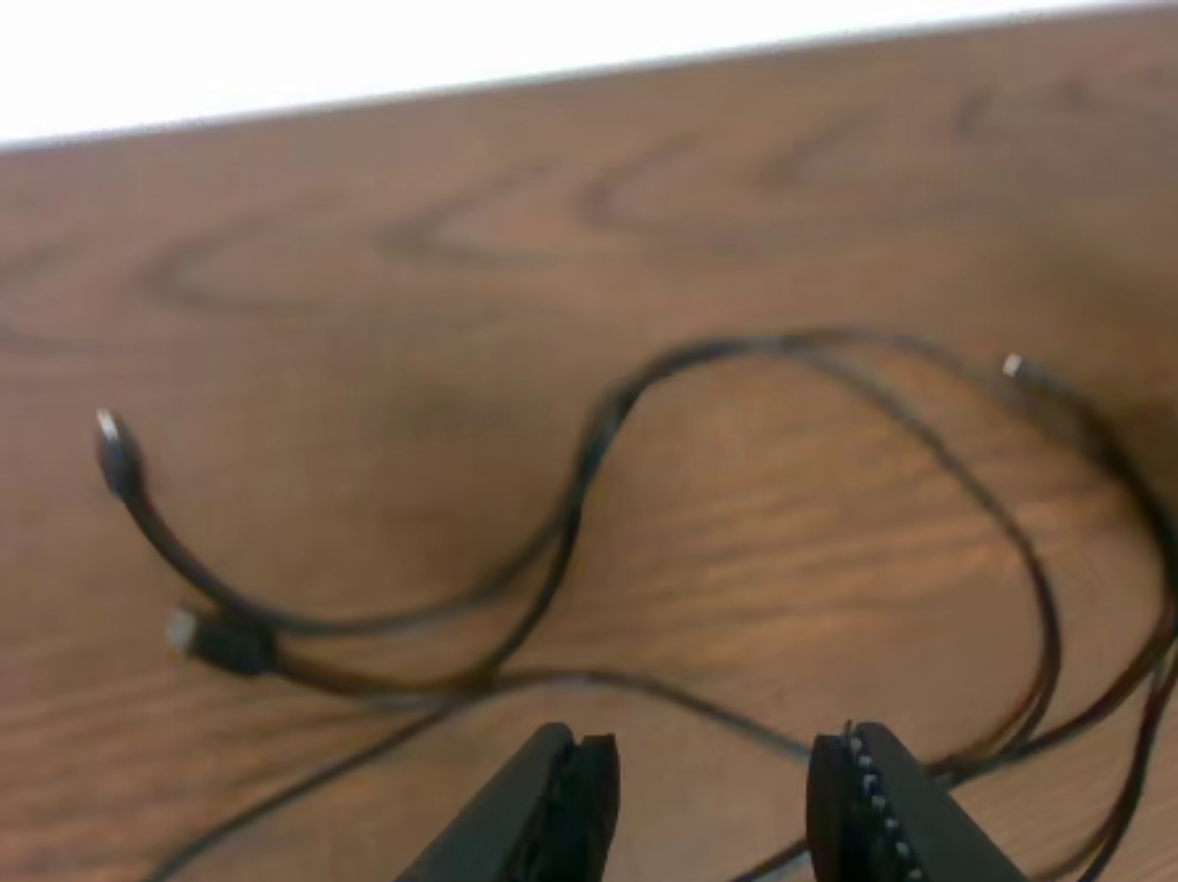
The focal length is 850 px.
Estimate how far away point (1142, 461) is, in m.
0.421
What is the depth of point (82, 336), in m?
0.365
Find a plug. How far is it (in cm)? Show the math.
Location: (223, 639)
Edges: (167, 625), (275, 656)
Span in the image = sqrt((275 - 167)^2 + (656 - 625)^2) = 112 px
Physical span: about 4.3 cm
Depth = focal length * physical span / span in the image = 850 * 4.3 / 112 = 32.6 cm
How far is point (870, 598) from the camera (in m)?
0.364
